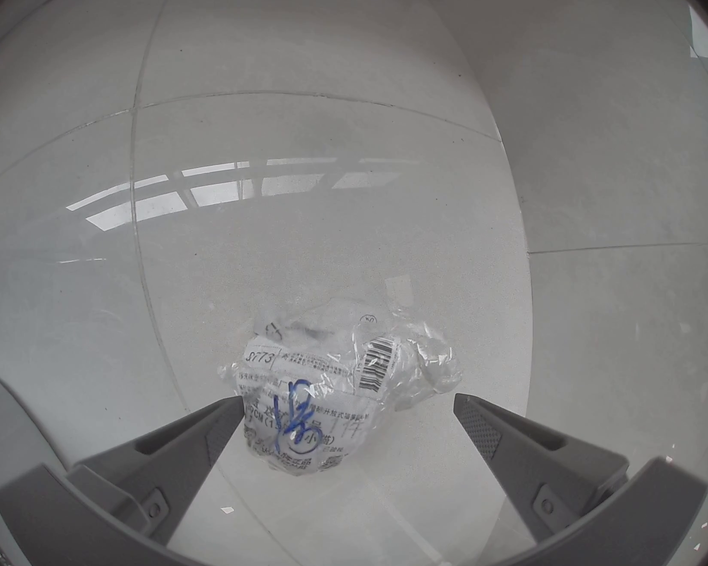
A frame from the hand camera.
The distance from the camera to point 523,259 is 0.314 meters.
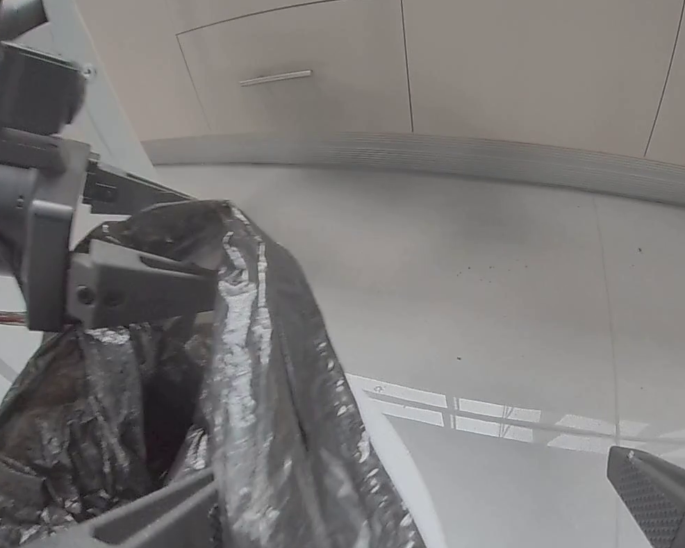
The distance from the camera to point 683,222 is 0.445 meters.
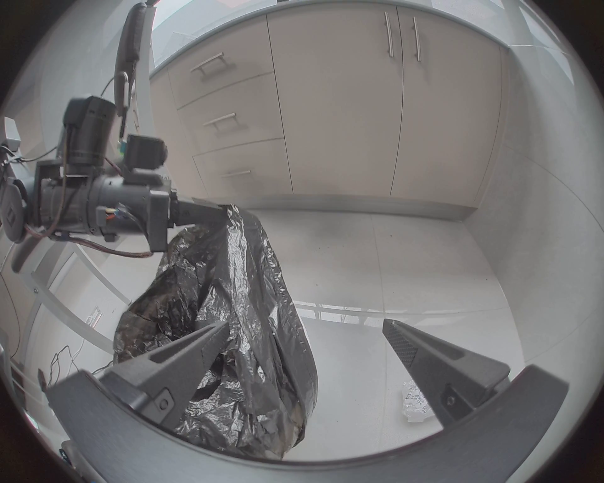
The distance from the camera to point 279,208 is 0.792 meters.
